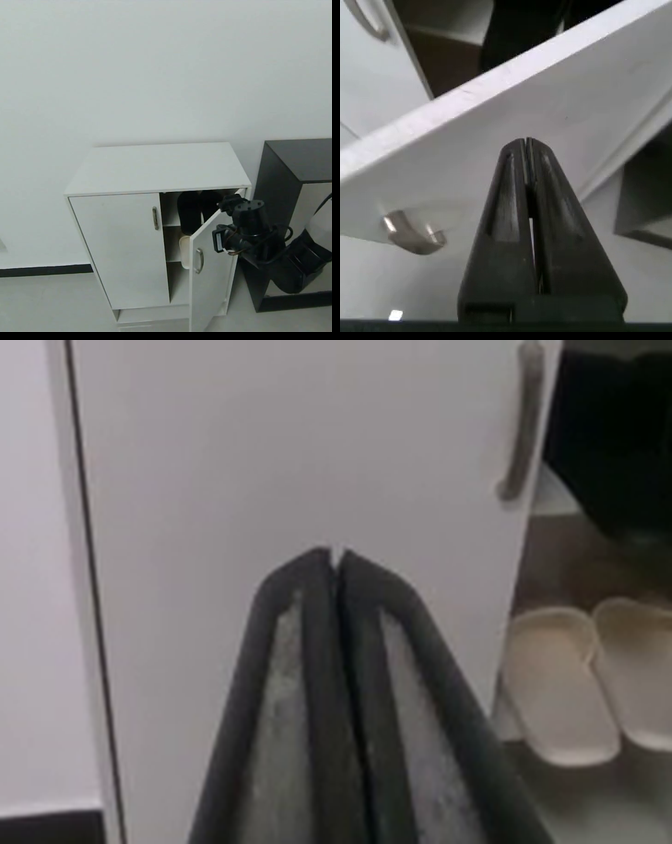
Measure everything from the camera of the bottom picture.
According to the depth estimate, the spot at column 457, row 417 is 65.9 centimetres from the camera.
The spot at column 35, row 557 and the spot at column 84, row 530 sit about 43.0 centimetres from each other.
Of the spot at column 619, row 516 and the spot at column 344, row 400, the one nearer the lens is the spot at column 344, row 400.
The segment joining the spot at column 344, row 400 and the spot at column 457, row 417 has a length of 7.0 centimetres.
